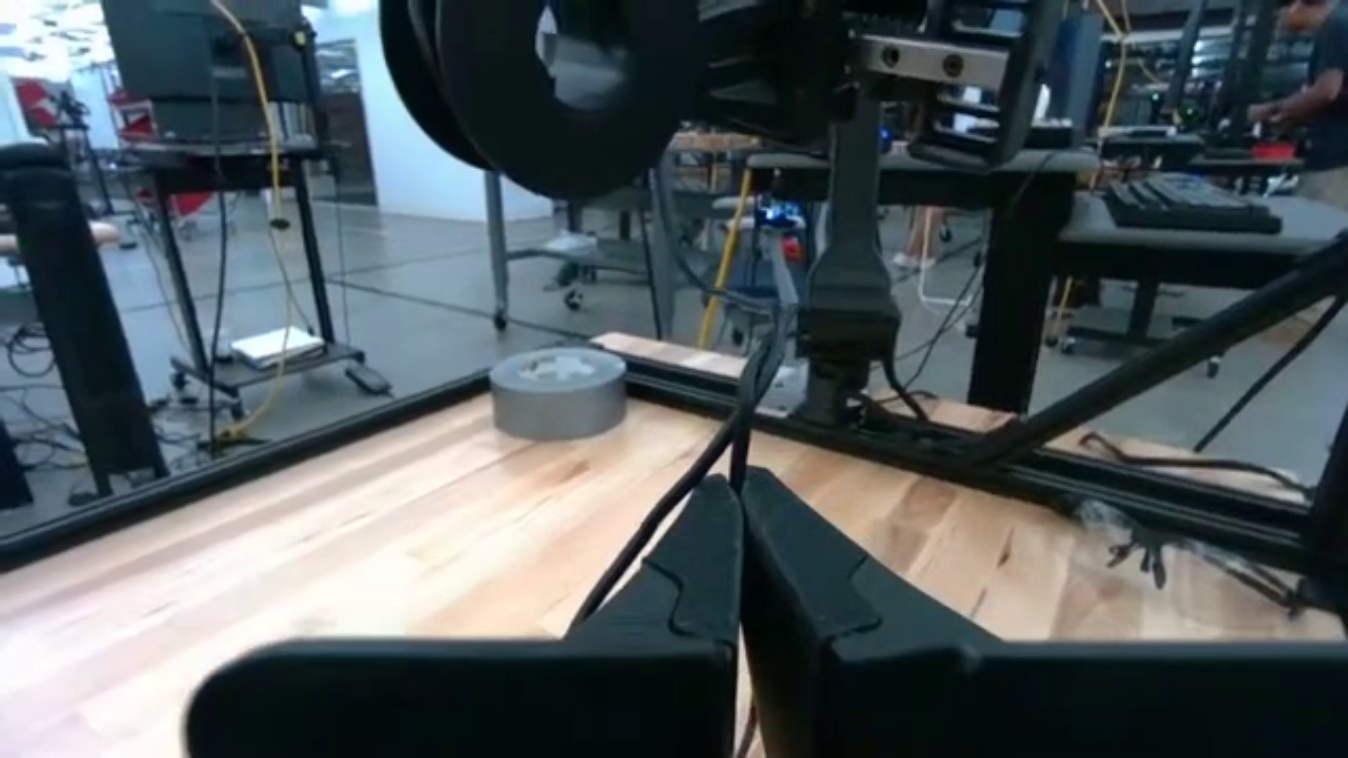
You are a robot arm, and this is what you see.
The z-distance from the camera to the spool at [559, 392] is 25 in.
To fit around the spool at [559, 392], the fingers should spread 5 in.
